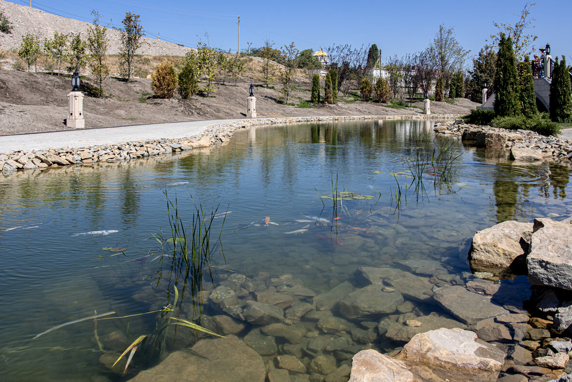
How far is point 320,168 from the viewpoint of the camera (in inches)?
355

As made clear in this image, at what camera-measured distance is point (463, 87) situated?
45834 mm

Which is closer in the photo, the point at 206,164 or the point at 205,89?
the point at 206,164

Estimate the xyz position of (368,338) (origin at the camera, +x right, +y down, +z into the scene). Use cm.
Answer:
(60, 107, 284)

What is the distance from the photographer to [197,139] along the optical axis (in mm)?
13022

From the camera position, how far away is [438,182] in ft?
25.3

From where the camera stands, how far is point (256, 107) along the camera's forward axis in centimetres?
2930

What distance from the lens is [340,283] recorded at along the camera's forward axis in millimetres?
3617

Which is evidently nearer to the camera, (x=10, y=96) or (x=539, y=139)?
(x=539, y=139)

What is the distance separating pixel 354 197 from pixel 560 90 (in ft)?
55.3

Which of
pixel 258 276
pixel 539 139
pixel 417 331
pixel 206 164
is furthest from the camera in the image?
pixel 539 139

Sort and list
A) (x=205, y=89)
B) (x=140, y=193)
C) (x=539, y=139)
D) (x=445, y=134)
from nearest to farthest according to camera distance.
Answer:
(x=140, y=193)
(x=539, y=139)
(x=445, y=134)
(x=205, y=89)

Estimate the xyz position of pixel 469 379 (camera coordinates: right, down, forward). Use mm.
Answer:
(1074, 1103, 2283)

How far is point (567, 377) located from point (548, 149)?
37.2 ft

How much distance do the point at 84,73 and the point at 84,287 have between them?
29.6 m

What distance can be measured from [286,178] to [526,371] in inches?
230

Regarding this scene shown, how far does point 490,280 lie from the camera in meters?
3.65

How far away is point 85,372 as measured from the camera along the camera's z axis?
96.5 inches

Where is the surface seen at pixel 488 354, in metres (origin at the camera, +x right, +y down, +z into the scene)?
(1.29, 1.04, 2.48)

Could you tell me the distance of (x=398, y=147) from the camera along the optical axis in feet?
42.9

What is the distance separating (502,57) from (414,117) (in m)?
16.9

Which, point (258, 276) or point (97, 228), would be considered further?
point (97, 228)

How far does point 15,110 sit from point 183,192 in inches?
482
